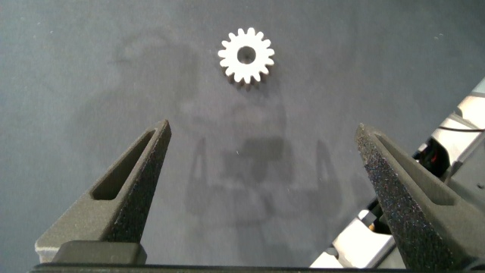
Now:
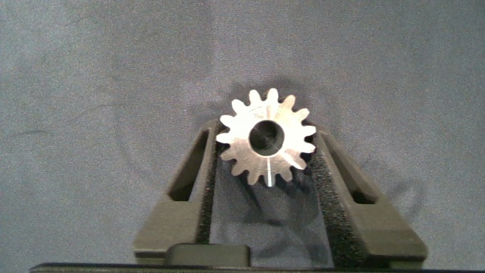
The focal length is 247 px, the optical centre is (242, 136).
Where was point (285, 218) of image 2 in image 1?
[268, 118]
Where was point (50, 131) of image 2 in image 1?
[129, 59]
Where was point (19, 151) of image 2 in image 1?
[110, 70]
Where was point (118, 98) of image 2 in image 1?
[170, 42]
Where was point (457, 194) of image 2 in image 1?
[381, 108]
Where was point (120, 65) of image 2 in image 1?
[173, 23]
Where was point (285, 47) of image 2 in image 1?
[269, 15]
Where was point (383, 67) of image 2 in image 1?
[329, 28]
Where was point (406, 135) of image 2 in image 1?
[345, 69]
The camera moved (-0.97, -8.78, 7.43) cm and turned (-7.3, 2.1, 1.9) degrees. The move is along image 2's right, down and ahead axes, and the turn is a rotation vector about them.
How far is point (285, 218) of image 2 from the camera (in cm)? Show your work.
Same point in image 1: (268, 118)
Lens distortion: small
Corrected for the turn = (268, 118) rotated by (7.3, -2.1, -1.9) degrees = (258, 85)
Shift in y = 85 - 218 = -133 px
Pixels from centre = 85 - 136 = -51 px
Depth = (focal length * move down - pixels from centre * move ahead) / shift = (247 * (-8.78) - (-51) * 7.43) / (-133) = (-2168.66 - (-378.93)) / (-133) = -1789.73 / (-133) = 13.5 cm
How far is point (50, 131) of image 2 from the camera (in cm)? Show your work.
Same point in image 1: (129, 59)
Lens distortion: small
Corrected for the turn = (129, 59) rotated by (7.3, -2.1, -1.9) degrees = (109, 25)
Shift in y = 25 - 131 = -106 px
Pixels from centre = 25 - 136 = -111 px
Depth = (focal length * move down - pixels from centre * move ahead) / shift = (247 * (-8.78) - (-111) * 7.43) / (-106) = (-2168.66 - (-824.73)) / (-106) = -1343.93 / (-106) = 12.7 cm
